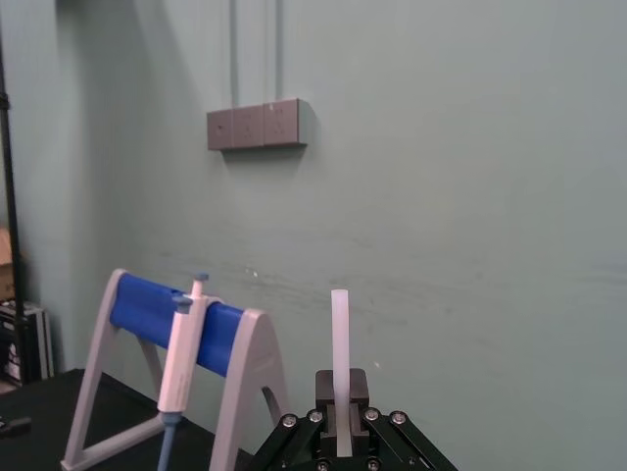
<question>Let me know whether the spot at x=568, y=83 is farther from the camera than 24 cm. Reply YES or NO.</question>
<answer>YES</answer>
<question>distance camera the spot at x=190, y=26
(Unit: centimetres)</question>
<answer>95.5 cm</answer>
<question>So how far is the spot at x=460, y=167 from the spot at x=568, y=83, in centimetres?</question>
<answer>18.2 cm</answer>
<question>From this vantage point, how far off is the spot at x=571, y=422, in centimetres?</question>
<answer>57.7 cm</answer>
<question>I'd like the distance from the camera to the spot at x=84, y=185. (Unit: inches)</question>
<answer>51.4 in</answer>
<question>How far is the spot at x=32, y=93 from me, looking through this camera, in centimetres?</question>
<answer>145.6 cm</answer>
